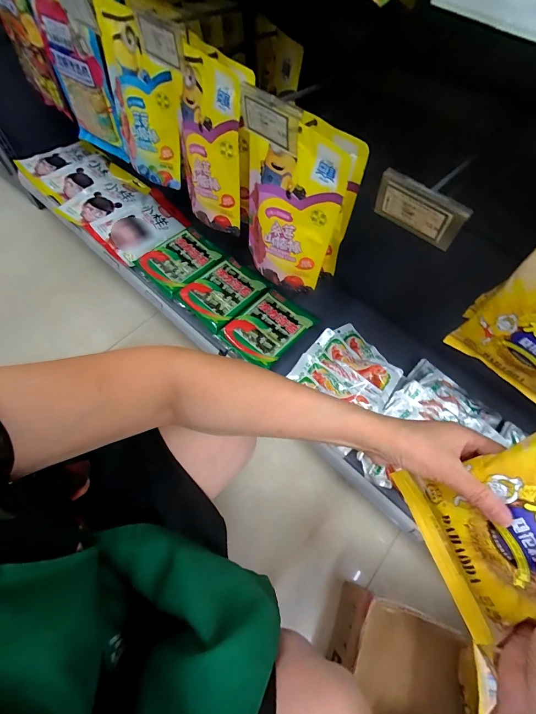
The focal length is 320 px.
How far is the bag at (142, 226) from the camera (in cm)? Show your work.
Endpoints: (101, 245), (165, 202)
Actual size ≈ 19.5 cm
Size in the image = √((165 − 101)² + (245 − 202)²) = 77 px
Depth = focal length × actual size / size in the image = 320 × 19.5 / 77 = 81.0 cm
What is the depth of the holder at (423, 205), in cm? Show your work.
Endpoints: (379, 186), (459, 231)
Actual size ≈ 8.5 cm
Size in the image = √((459 − 379)² + (231 − 186)²) = 92 px
Depth = focal length × actual size / size in the image = 320 × 8.5 / 92 = 29.6 cm
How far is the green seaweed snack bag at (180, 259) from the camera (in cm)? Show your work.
Endpoints: (151, 280), (206, 240)
Actual size ≈ 16.3 cm
Size in the image = √((206 − 151)² + (280 − 240)²) = 68 px
Depth = focal length × actual size / size in the image = 320 × 16.3 / 68 = 76.7 cm
